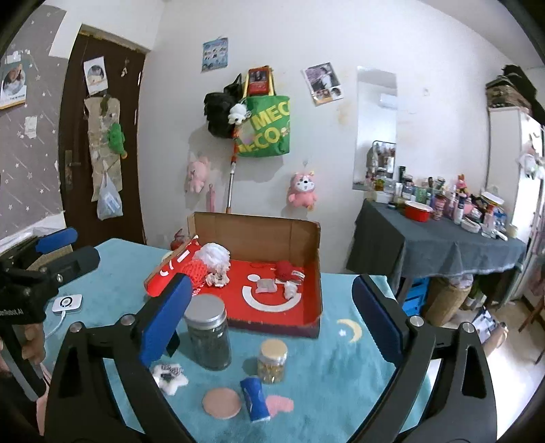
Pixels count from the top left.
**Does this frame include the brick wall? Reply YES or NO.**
NO

